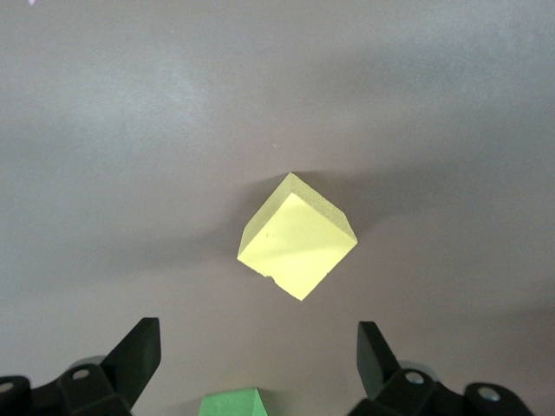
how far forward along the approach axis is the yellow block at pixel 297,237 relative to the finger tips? 71 millimetres.
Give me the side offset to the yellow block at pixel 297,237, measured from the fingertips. 22 millimetres to the right.
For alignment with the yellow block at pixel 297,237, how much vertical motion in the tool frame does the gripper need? 38 millimetres up.
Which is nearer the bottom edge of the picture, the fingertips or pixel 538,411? Pixel 538,411.
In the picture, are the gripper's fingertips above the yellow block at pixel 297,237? No.
